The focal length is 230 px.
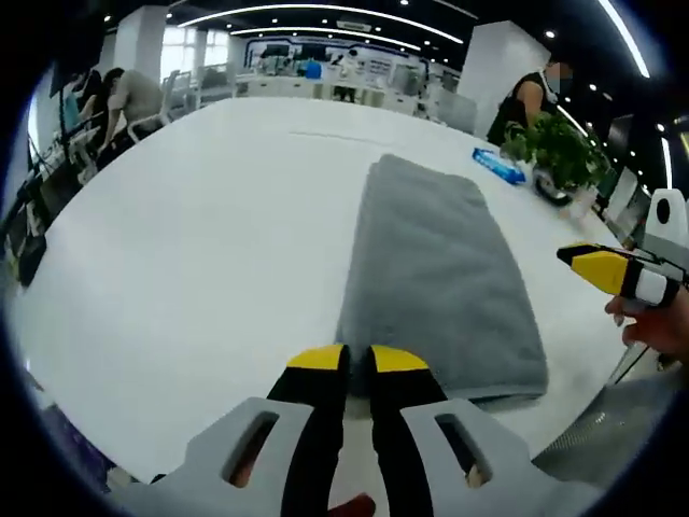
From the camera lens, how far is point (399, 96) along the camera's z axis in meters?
2.182

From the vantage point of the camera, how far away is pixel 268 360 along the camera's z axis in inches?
4.84

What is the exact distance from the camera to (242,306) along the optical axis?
145 millimetres

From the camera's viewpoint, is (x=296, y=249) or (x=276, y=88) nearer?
(x=296, y=249)

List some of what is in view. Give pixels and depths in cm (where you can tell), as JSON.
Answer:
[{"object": "potted plant", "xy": [553, 151]}, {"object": "grey folded towel", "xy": [441, 269], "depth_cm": 18.1}, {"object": "blue wipes packet", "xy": [497, 164], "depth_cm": 52.3}, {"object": "white table", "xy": [183, 237], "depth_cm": 17.7}]

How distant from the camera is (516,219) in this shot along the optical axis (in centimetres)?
34.3

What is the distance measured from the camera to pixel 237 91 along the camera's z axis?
184.0cm

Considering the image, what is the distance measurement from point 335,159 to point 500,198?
0.338m

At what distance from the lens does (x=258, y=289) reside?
0.520ft

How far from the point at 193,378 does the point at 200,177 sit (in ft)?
0.885

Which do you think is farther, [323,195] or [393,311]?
[323,195]

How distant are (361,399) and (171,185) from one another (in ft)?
1.105

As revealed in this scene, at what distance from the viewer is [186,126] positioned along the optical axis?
450 millimetres

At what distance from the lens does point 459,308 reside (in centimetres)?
15.6

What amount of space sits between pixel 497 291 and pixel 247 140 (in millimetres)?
465

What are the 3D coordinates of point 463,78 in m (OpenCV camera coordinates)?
(1.881, -2.956, 2.715)

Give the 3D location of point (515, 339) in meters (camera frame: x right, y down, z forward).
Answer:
(0.132, 0.072, 0.142)

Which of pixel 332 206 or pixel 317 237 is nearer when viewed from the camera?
pixel 317 237
